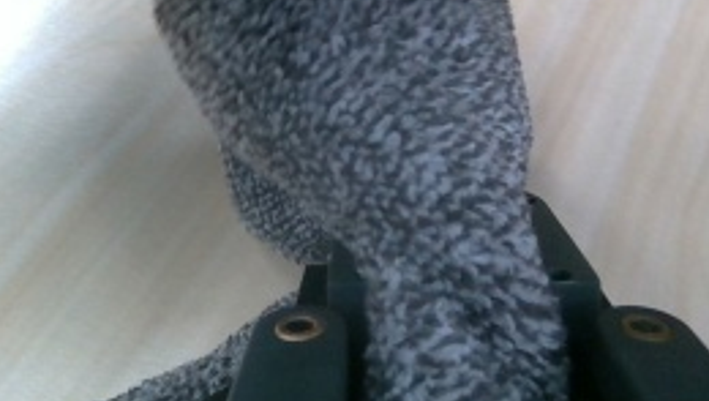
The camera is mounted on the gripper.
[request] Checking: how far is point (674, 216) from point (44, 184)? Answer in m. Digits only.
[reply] 0.166
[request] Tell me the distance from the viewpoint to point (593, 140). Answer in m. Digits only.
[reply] 0.168
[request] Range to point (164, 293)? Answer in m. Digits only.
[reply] 0.141
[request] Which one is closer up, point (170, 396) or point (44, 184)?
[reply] point (170, 396)
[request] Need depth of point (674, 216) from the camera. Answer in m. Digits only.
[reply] 0.158
